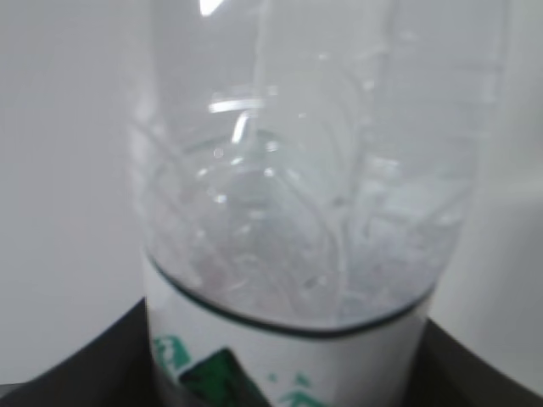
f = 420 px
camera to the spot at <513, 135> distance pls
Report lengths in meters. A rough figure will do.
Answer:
About 0.23 meters
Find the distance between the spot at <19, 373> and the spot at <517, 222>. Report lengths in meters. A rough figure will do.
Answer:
About 0.37 meters
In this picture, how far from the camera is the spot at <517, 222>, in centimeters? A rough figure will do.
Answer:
About 23 centimeters
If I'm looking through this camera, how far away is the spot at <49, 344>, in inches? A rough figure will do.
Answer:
About 13 inches
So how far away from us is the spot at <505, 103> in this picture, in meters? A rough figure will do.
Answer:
About 0.23 meters
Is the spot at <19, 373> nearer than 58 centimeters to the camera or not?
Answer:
Yes
